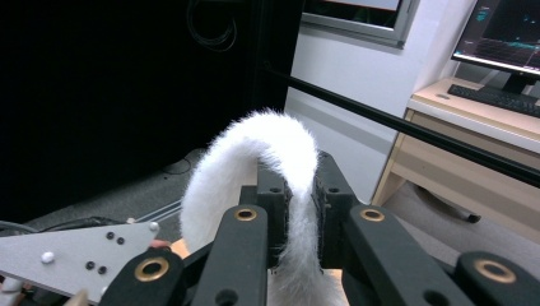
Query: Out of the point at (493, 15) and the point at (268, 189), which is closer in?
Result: The point at (268, 189)
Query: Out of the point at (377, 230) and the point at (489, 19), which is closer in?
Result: The point at (377, 230)
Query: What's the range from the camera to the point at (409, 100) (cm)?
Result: 121cm
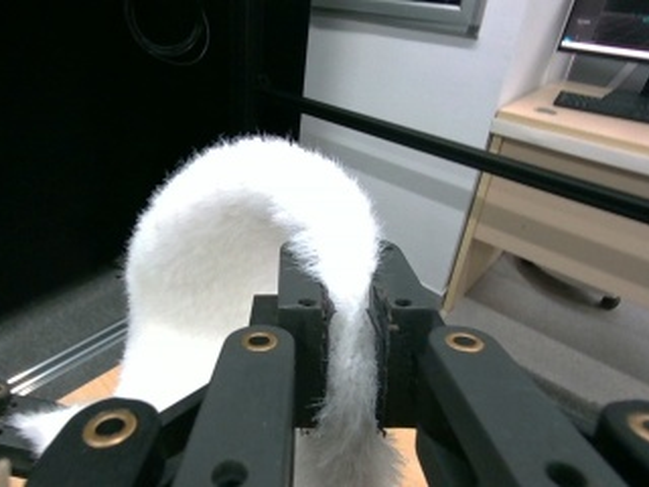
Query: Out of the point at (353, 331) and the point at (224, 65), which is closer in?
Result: The point at (353, 331)
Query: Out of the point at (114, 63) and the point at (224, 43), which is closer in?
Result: The point at (114, 63)
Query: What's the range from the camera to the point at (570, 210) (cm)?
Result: 124cm
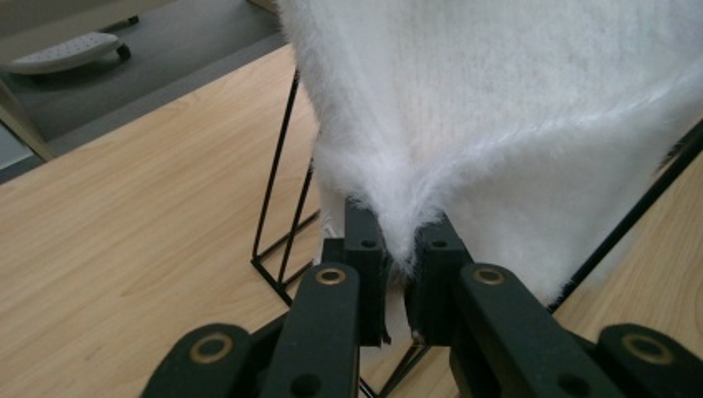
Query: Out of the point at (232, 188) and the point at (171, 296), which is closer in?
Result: The point at (171, 296)
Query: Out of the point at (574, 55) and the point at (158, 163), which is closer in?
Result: The point at (574, 55)
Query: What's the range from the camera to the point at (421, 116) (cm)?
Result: 10cm
